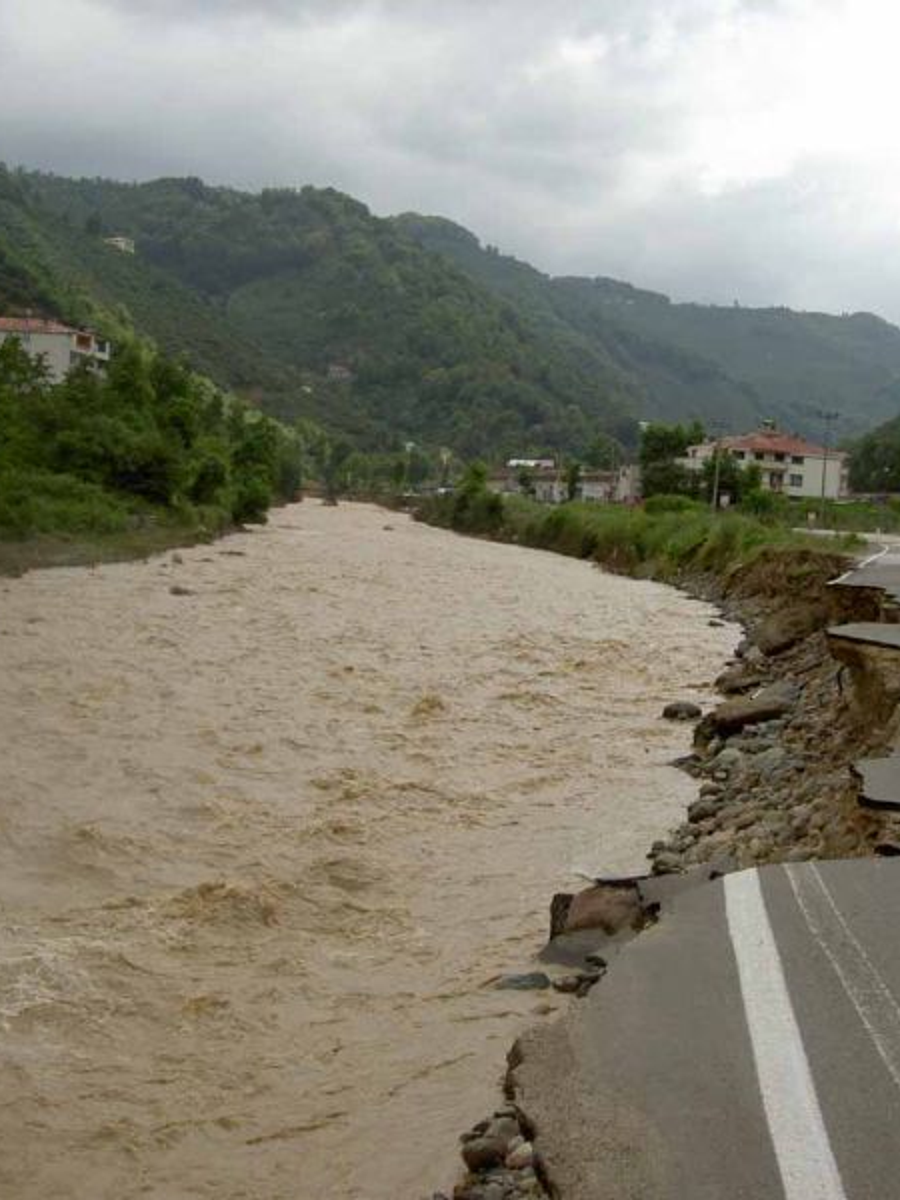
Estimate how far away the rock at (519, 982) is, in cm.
692.2
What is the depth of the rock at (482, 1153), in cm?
453.5
